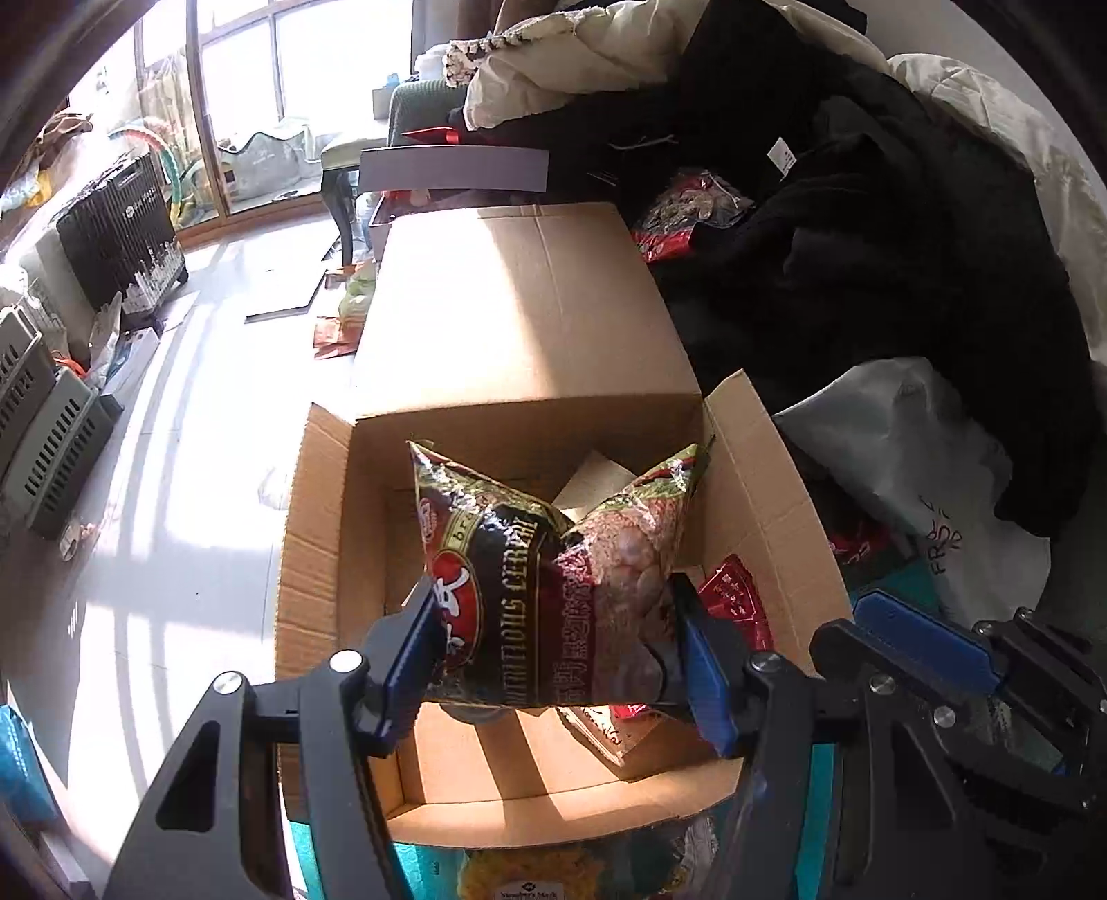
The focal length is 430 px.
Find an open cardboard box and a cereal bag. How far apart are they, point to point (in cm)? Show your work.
Open cardboard box: pixel (326, 554), depth ≈ 18.5 cm
Cereal bag: pixel (547, 575), depth ≈ 8.2 cm
Gap across the image ≈ 11.3 cm
Depth gap = 18.5 - 8.2 = 10.3 cm
Distance = √(gap across the image² + depth gap²) = √(11.3² + 10.3²) = 15.3 cm
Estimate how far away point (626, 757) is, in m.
0.22
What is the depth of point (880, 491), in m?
0.26
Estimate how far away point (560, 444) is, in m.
0.29
